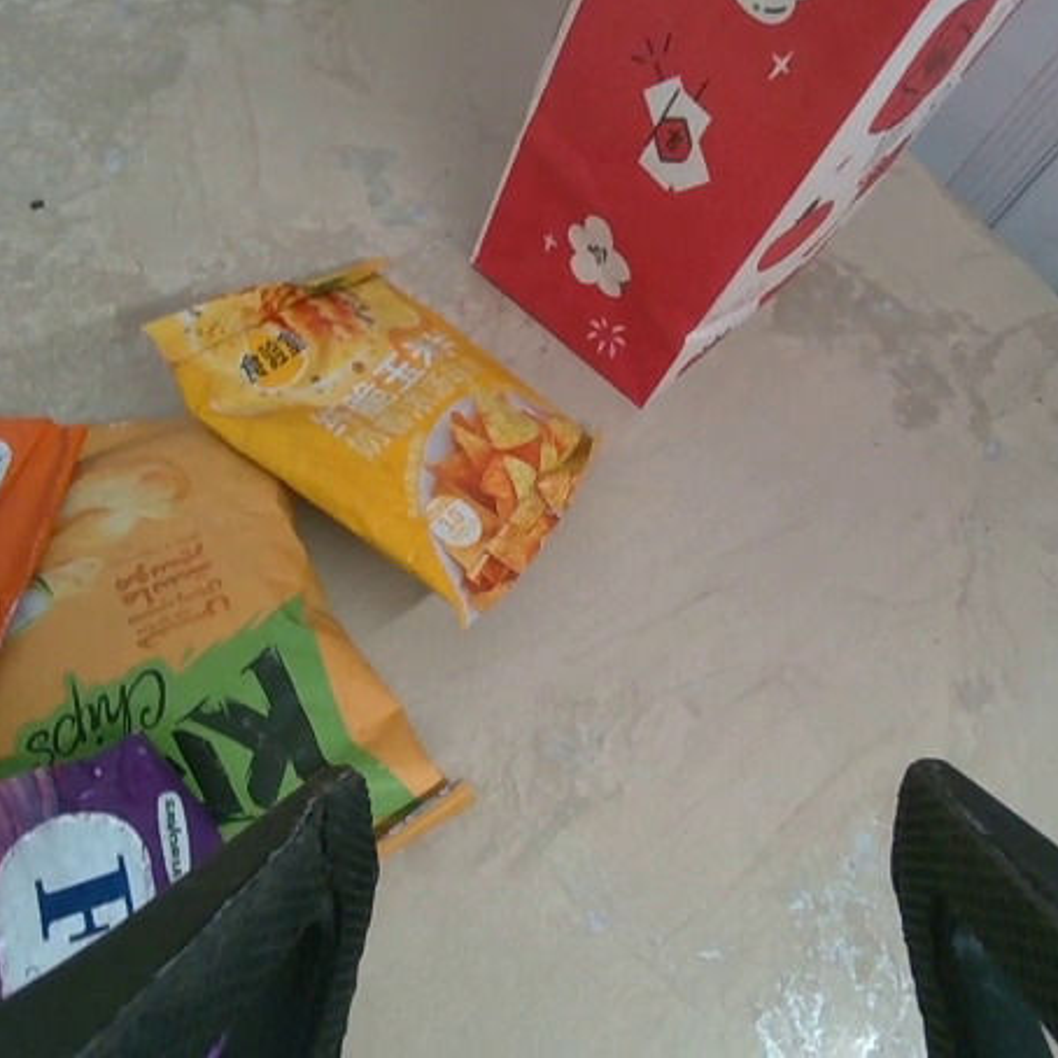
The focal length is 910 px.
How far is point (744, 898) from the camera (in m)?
0.331
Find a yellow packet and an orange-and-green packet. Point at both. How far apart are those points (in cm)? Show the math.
Yellow packet: pixel (388, 418), depth ≈ 32.9 cm
Orange-and-green packet: pixel (168, 662), depth ≈ 26.2 cm
Offset across the image ≈ 8.9 cm
Depth offset = 32.9 - 26.2 = 6.7 cm
Distance = √(offset across the image² + depth offset²) = √(8.9² + 6.7²) = 11.1 cm
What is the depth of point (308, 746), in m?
0.267
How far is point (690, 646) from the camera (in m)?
0.376
